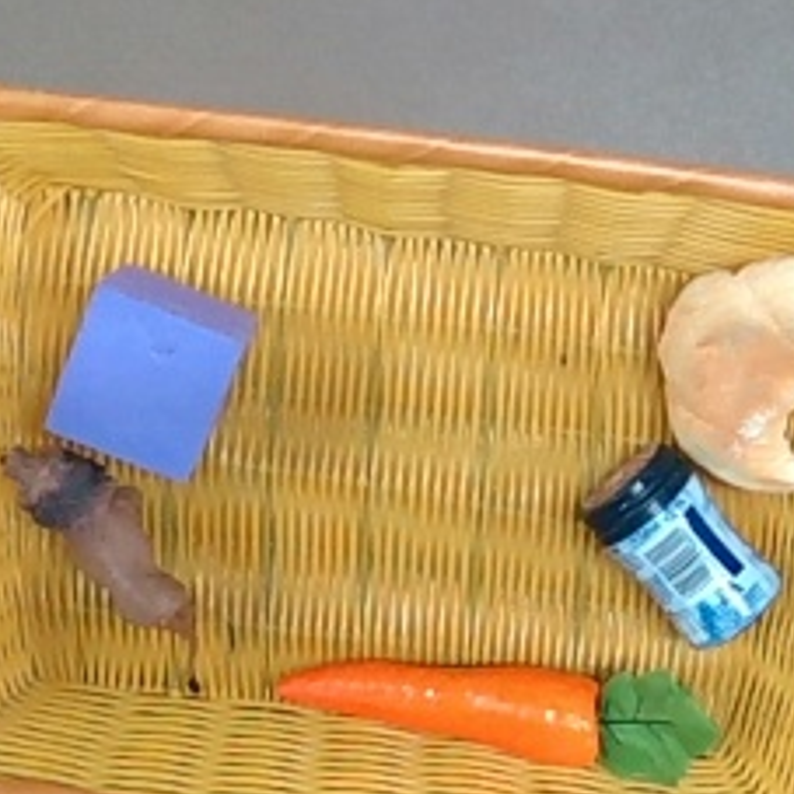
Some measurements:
Query: Suppose the purple cube at (x=155, y=358) gets towed away from the carrot at (x=519, y=708). Which side of the purple cube at (x=155, y=358) is at the back, right or left?
Result: right
Query: An arrow in the image starts at the carrot at (x=519, y=708) and ends at the purple cube at (x=155, y=358). Ignoring vertical movement, which way does it point, right or left?
Result: left
Query: Which would need a smaller patch of clear table to be put down, the purple cube at (x=155, y=358) or the yellow basket at (x=459, y=299)?
Result: the purple cube
